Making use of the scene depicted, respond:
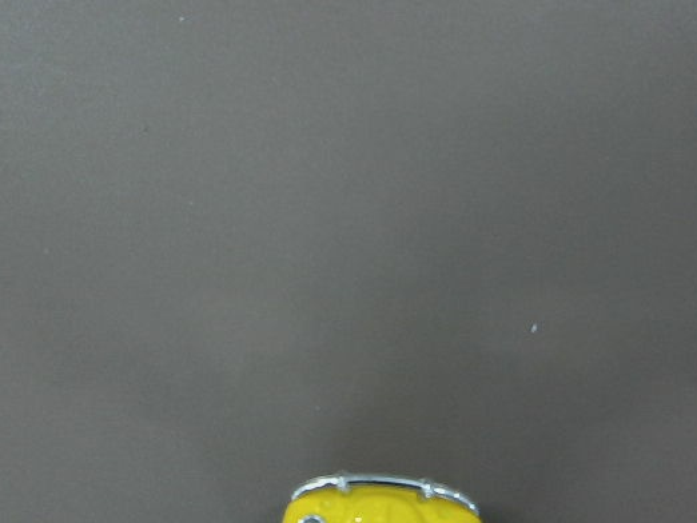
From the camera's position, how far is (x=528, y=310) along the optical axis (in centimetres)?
17.8

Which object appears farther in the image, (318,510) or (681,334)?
(681,334)

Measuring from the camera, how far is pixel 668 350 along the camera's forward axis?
17.8cm

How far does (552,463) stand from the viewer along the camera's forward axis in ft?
0.578

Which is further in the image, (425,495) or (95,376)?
(95,376)

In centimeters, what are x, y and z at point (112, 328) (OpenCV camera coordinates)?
(-6.7, 1.9, 17.5)

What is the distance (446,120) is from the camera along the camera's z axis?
0.588ft

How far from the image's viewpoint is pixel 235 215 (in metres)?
0.177

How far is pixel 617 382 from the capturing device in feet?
0.582

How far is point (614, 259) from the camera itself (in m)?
0.179

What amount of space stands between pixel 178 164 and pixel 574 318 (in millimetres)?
121

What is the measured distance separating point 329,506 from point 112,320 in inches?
3.20

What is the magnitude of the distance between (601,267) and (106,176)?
0.473 feet

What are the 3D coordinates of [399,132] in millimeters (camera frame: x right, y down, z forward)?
(15, -37, 179)

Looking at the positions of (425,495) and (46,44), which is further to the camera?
(46,44)

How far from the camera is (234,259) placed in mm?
176

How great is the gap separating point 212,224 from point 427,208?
62 millimetres

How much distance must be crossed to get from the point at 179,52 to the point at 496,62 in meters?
0.092

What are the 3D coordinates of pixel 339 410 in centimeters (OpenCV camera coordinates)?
(-0.2, 4.2, 17.5)

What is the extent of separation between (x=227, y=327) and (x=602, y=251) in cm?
10.9

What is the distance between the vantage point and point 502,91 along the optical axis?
18.0 centimetres
